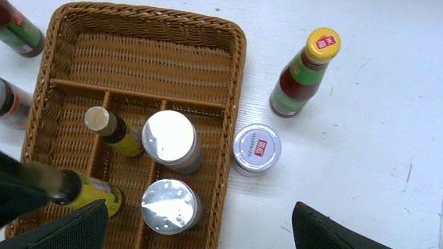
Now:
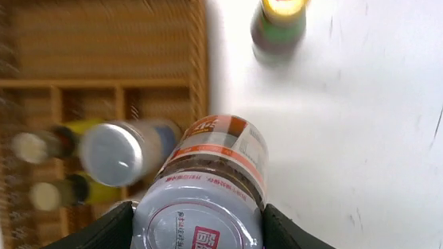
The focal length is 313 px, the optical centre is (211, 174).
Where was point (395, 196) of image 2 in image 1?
[377, 231]
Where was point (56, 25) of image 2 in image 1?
[113, 52]
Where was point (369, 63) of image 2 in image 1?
[358, 122]
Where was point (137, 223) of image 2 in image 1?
moved
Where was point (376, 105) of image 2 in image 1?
[362, 154]
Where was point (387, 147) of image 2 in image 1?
[371, 189]
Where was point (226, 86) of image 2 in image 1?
[246, 122]
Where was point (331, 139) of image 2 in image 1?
[327, 176]
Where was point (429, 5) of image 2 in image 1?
[399, 90]
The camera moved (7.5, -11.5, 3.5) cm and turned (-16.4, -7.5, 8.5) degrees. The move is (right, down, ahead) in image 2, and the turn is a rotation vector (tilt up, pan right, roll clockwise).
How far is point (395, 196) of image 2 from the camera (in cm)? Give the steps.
Match in image 1: (377, 231)
Lens distortion: small
Without the rotation = (377, 231) rotated by (16.4, 7.5, -8.5) degrees = (434, 111)
Parallax in y = 111 - 196 = -85 px
Pixels from centre = 111 - 174 = -63 px
Depth = (focal length × move down - pixels from centre × move ahead) / parallax = (313 × (-11.5) - (-63) × 3.5) / (-85) = (-3599.5 - (-220.5)) / (-85) = -3379 / (-85) = 39.8 cm
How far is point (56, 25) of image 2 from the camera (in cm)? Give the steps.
Match in image 1: (113, 52)
Lens distortion: small
Without the rotation = (113, 52) rotated by (16.4, 7.5, -8.5) degrees = (118, -44)
Parallax in y = -44 - 25 = -69 px
Pixels from centre = -44 - 174 = -218 px
Depth = (focal length × move down - pixels from centre × move ahead) / parallax = (313 × (-11.5) - (-218) × 3.5) / (-69) = (-3599.5 - (-763)) / (-69) = -2836.5 / (-69) = 41.1 cm
